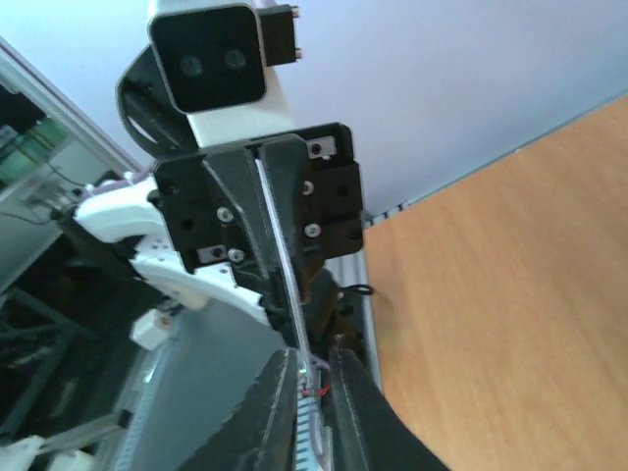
(1) What's the camera depth reading for the surface at <500, 256>? Answer in centimetres.
Solution: The camera is 47.8cm from the surface at <500, 256>.
(2) Need depth of the surface at <557, 213> from the camera. Answer in centimetres.
Solution: Roughly 46.9cm from the viewpoint.
(3) Distance of the surface at <557, 213> relative to the surface at <400, 100>? Answer in centimetres.
Solution: Approximately 29.3cm.
(4) Report the point-to-point distance between the surface at <500, 256> and the surface at <397, 86>. Answer in centimetres.
Solution: I get 31.0cm.
(5) Based on this photo, what's the distance between the surface at <149, 446> and the surface at <410, 238>? Answer in centimetres.
Solution: About 54.3cm, straight-line.
(6) Roughly how much farther back than the surface at <397, 86> is the surface at <36, 453>? Answer in centimetres.
Solution: 18.8cm.
(7) Tell me the distance between the camera and the surface at <149, 446>. Answer in centimetres.
Solution: I'd estimate 62.9cm.
